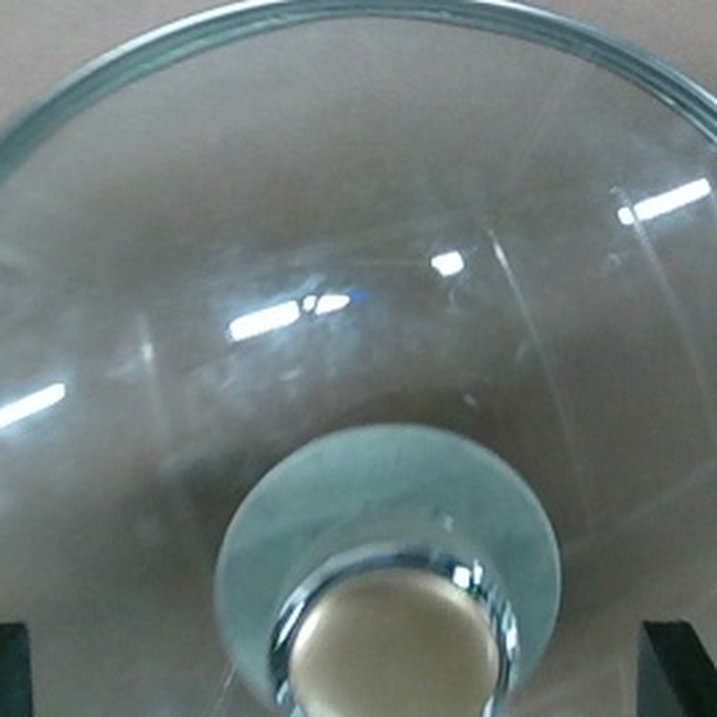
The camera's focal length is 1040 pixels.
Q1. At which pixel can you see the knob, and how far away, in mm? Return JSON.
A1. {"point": [395, 662], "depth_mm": 178}

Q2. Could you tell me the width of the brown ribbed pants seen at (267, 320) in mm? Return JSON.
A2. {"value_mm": null}

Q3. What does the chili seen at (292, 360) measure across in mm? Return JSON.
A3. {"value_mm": null}

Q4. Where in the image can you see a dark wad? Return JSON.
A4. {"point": null}

